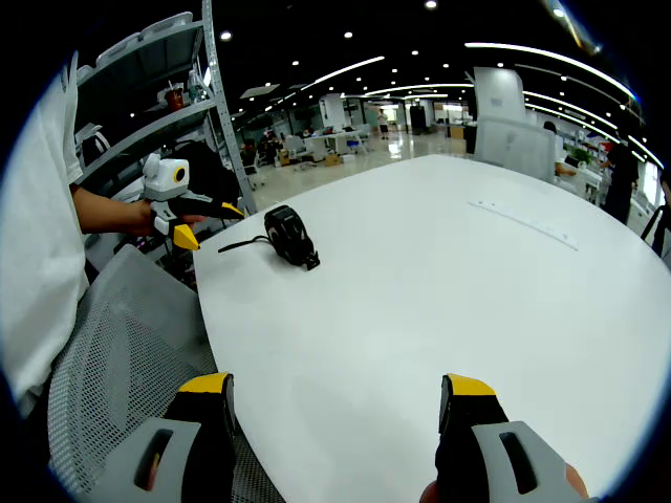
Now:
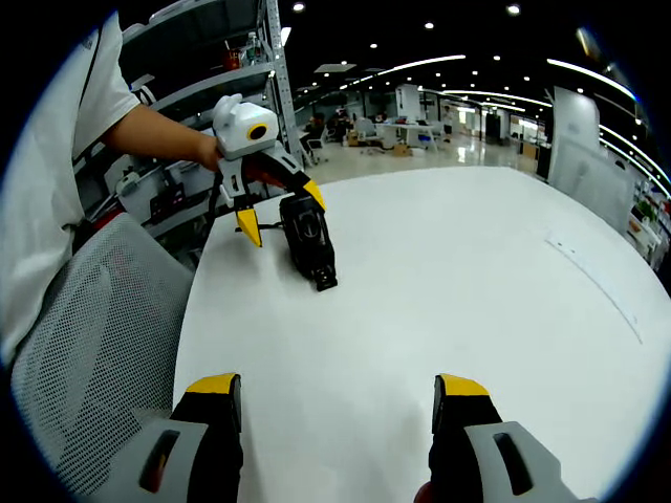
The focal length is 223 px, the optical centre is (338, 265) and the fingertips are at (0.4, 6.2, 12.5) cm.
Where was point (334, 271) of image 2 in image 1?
[315, 254]
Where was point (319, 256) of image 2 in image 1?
[304, 246]
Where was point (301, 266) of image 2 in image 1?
[291, 258]
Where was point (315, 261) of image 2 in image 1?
[302, 251]
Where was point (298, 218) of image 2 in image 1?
[284, 221]
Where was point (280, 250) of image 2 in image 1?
[268, 255]
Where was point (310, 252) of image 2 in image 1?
[298, 245]
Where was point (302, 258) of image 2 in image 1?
[291, 251]
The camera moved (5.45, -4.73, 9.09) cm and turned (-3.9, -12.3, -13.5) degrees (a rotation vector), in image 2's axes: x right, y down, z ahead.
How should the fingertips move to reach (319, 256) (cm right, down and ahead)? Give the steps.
In image 1: (304, 246)
Lens distortion: small
With the camera's turn undone = (304, 246) rotated by (3.9, 12.3, 13.5) degrees = (359, 229)
Parallax in x = 359 - 319 = 40 px
Pixels from centre = 359 - 338 = 21 px
Depth = (focal length × move right - pixels from centre × move ahead) / parallax = (223 × 5.45 - 21 × 9.09) / 40 = (1215.35 - 190.89) / 40 = 1024.46 / 40 = 25.6 cm
Right of the camera = (x - centre x) × depth / focal length = (319 - 338) × 25.6 / 223 = -2.2 cm
Down from the camera = (y - centre y) × depth / focal length = (256 - 265) × 25.6 / 223 = -1.0 cm
From the fingertips = (right, down, depth) - fingertips = (-2.2, -1.0, 25.6) - (0.4, 6.2, 12.5) = (-2.6, -7.2, 13.1) cm
Between the fingers? no
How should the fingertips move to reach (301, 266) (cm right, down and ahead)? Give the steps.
In image 1: (291, 258)
Lens distortion: small
With the camera's turn undone = (291, 258) rotated by (3.9, 12.3, 13.5) degrees = (344, 238)
Parallax in x = 344 - 301 = 43 px
Pixels from centre = 344 - 338 = 6 px
Depth = (focal length × move right - pixels from centre × move ahead) / parallax = (223 × 5.45 - 6 × 9.09) / 43 = (1215.35 - 54.54) / 43 = 1160.81 / 43 = 27.0 cm
Right of the camera = (x - centre x) × depth / focal length = (301 - 338) × 27.0 / 223 = -4.5 cm
Down from the camera = (y - centre y) × depth / focal length = (266 - 265) × 27.0 / 223 = 0.1 cm
From the fingertips = (right, down, depth) - fingertips = (-4.5, 0.1, 27.0) - (0.4, 6.2, 12.5) = (-4.9, -6.1, 14.5) cm
Between the fingers? no
